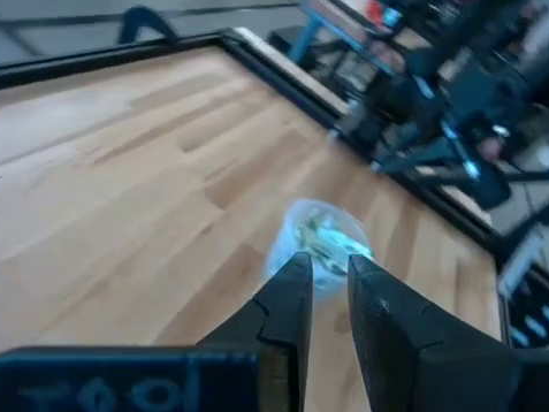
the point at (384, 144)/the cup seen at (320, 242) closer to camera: The cup seen at (320, 242)
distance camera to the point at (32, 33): 209.0 centimetres
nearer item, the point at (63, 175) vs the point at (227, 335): The point at (227, 335)
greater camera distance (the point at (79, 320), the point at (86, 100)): The point at (86, 100)
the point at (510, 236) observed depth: 71.6 centimetres
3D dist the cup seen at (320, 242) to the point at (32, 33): 237.7 centimetres
